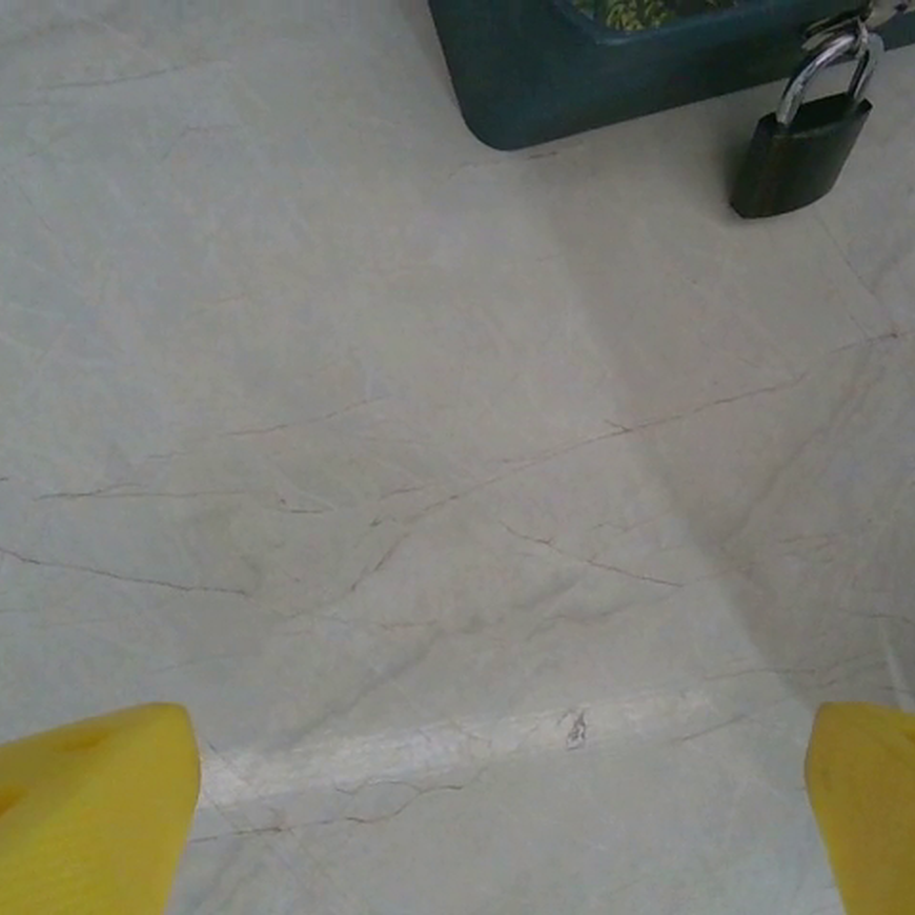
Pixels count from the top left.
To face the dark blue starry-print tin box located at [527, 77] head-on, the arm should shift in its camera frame up.
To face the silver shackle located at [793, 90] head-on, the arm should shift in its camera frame up.
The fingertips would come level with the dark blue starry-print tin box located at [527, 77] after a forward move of 0.109 m.
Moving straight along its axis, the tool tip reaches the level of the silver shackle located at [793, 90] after 0.135 m.
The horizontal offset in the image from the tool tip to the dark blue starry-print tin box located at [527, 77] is 0.006 m to the right.
